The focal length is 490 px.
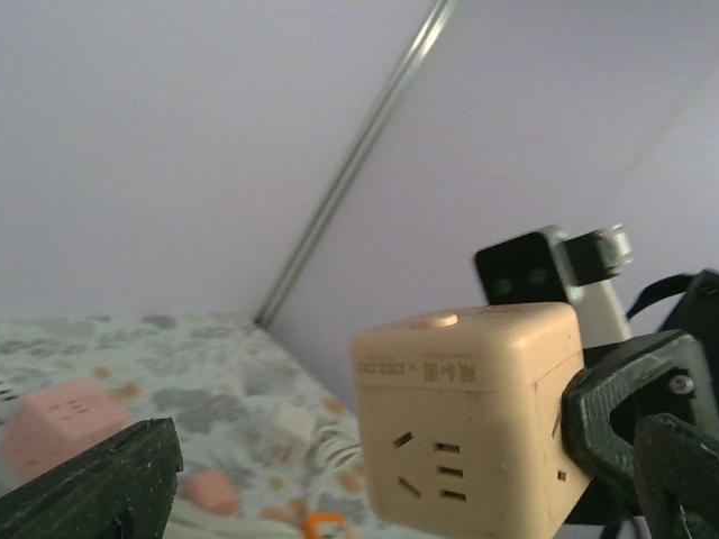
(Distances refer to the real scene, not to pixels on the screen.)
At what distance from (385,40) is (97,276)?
571 mm

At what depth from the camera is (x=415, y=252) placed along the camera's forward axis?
0.859 meters

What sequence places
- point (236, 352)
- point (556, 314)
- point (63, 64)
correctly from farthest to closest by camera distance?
point (236, 352) > point (63, 64) > point (556, 314)

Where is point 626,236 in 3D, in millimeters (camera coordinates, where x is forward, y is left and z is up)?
(694, -397, 49)

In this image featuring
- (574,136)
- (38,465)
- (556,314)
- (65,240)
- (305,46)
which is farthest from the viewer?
(574,136)

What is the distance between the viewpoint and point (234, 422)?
0.655 metres

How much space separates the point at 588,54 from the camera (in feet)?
2.409

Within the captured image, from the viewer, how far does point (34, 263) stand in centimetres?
59.3

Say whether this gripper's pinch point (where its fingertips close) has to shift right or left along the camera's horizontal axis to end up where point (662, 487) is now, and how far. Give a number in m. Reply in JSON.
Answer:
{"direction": "right", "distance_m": 0.044}

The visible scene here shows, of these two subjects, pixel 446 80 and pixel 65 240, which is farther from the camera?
pixel 446 80

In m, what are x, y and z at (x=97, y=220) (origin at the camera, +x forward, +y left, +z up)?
(0.621, 0.323, 0.060)

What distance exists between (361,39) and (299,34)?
0.132m

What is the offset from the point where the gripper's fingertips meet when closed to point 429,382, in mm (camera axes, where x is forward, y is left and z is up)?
(34, -10, 4)

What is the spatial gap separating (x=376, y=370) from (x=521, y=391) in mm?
42

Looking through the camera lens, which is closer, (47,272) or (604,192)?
(47,272)

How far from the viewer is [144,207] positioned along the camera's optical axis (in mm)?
657

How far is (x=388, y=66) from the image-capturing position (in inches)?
33.52

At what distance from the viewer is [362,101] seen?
0.857 m

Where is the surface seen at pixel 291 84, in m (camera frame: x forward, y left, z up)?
(0.715, 0.098, 0.269)

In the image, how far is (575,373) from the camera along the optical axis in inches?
5.59

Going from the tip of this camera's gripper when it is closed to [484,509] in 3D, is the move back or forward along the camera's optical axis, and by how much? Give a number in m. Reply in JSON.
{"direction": "forward", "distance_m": 0.026}

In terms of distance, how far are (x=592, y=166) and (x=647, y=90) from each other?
0.133 m

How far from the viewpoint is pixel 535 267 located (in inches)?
8.75

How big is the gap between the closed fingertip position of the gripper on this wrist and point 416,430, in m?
0.040

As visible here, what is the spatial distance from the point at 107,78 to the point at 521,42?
0.620 metres

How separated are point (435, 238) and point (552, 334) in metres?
0.718

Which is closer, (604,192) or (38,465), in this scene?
(38,465)
